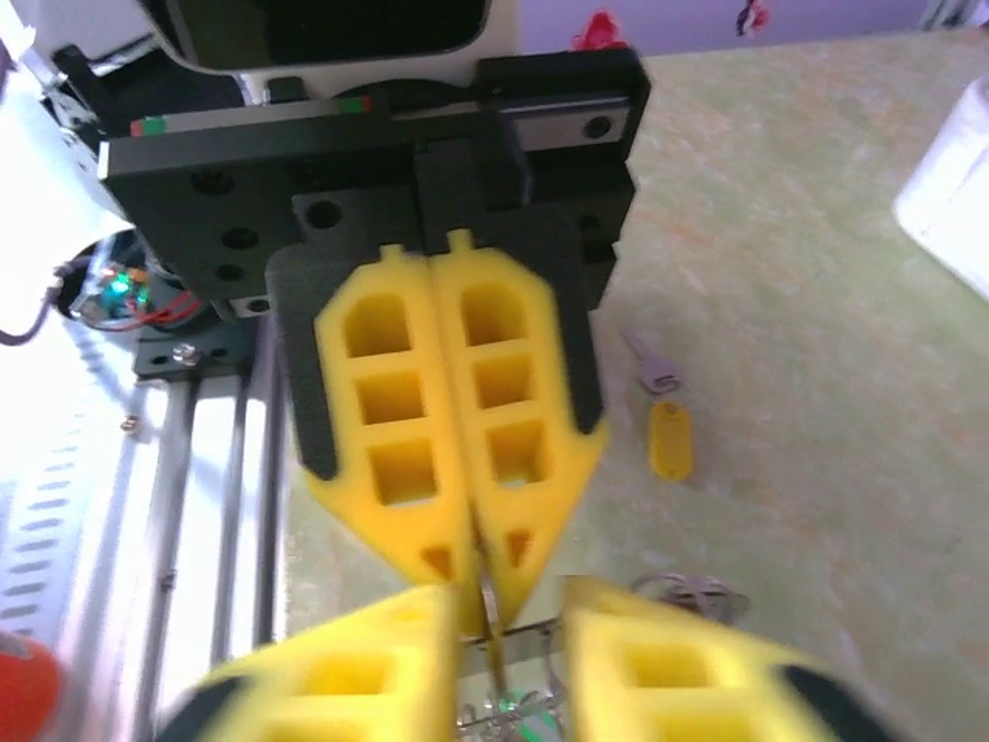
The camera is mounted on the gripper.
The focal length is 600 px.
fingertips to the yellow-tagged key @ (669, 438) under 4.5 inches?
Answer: no
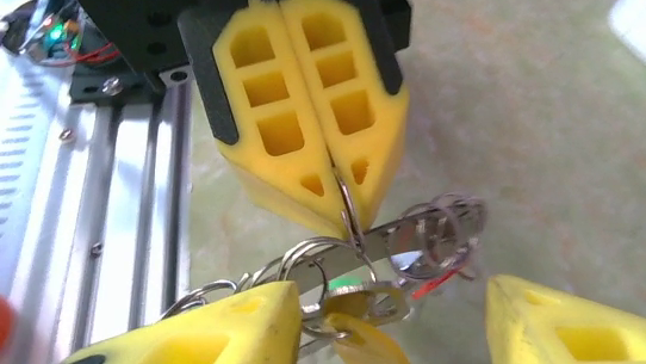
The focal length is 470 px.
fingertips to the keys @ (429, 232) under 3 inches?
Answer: yes
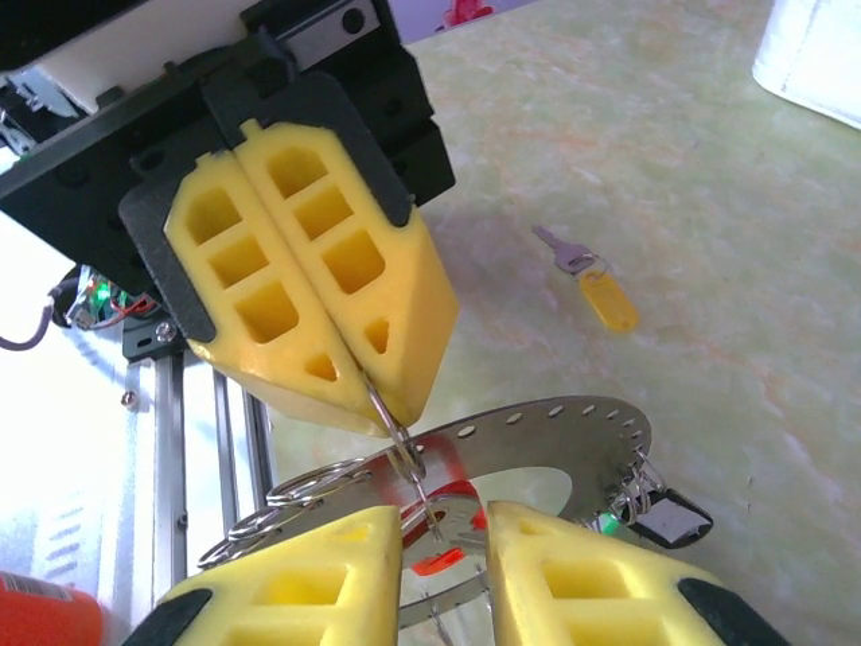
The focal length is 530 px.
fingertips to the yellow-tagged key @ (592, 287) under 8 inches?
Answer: no
